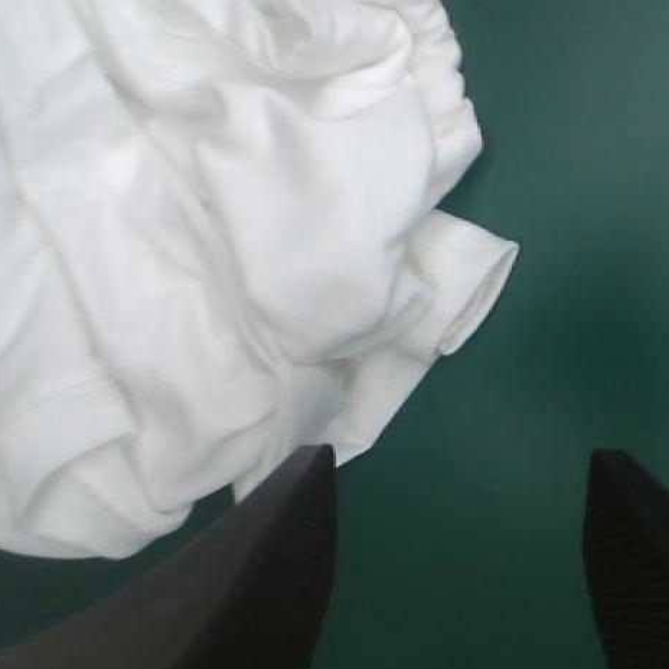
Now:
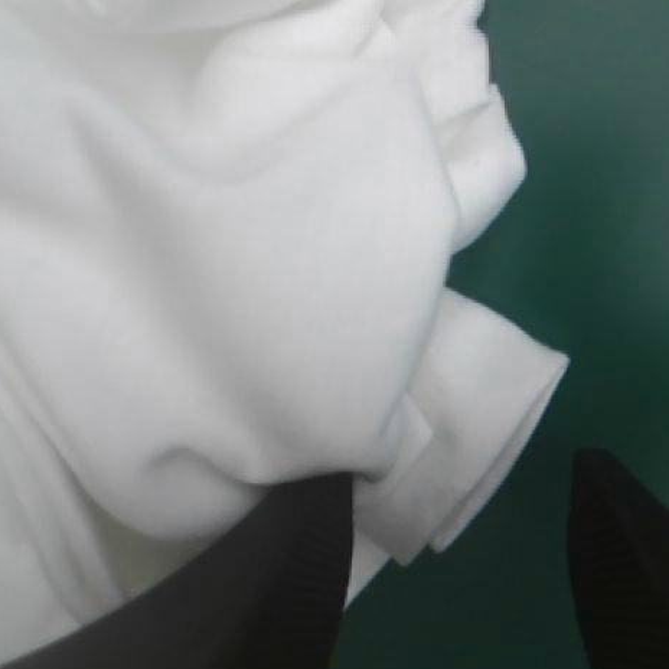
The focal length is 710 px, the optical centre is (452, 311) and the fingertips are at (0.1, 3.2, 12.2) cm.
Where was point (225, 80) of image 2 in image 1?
[329, 98]
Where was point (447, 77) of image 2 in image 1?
[439, 94]
